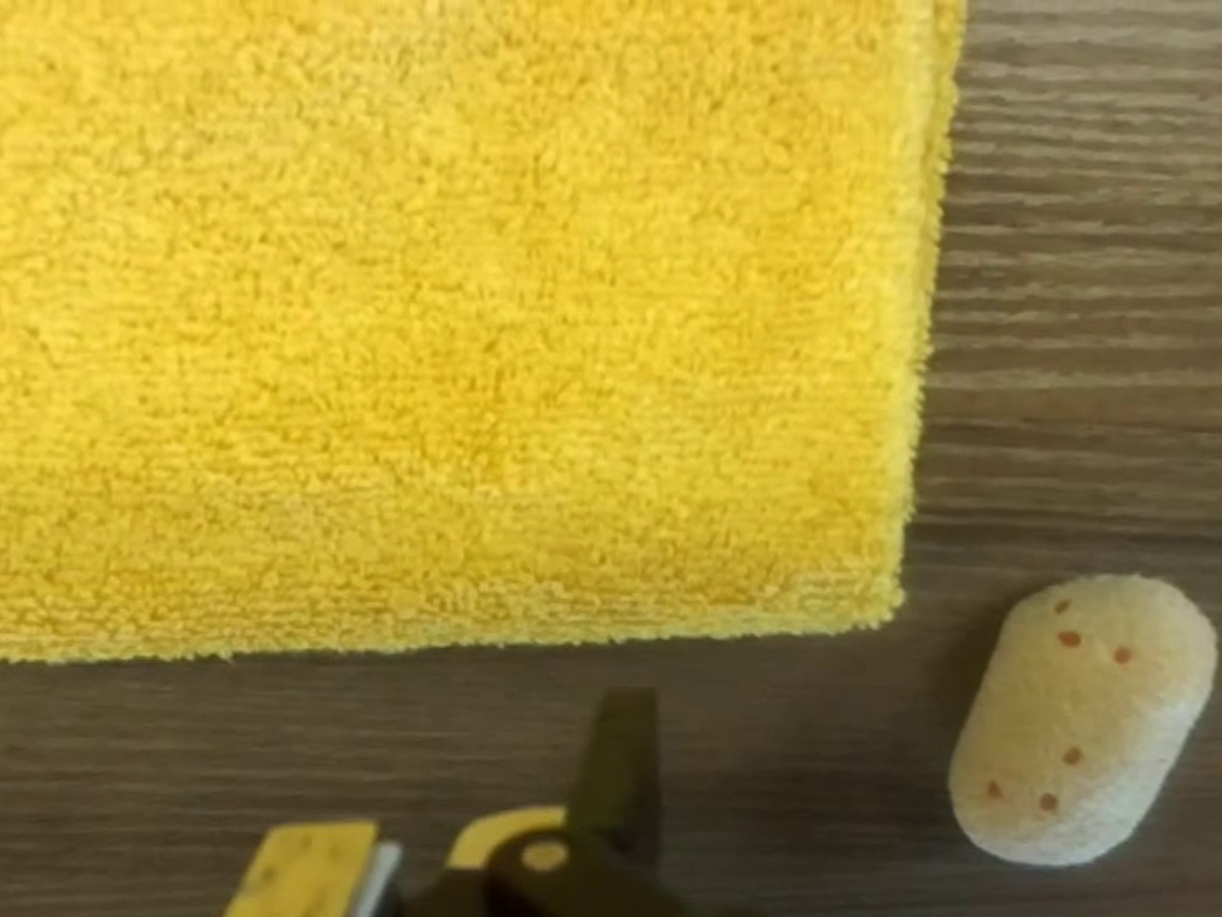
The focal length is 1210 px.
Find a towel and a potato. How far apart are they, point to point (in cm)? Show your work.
Towel: pixel (343, 324), depth ≈ 20.6 cm
Potato: pixel (1105, 657), depth ≈ 22.5 cm
Offset in the image plane ≈ 14.7 cm
Depth offset = 22.5 − 20.6 = 1.9 cm
Distance = √(offset in the image plane² + depth offset²) = √(14.7² + 1.9²) = 14.8 cm
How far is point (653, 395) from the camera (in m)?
0.211
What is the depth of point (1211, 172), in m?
0.221
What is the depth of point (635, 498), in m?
0.218
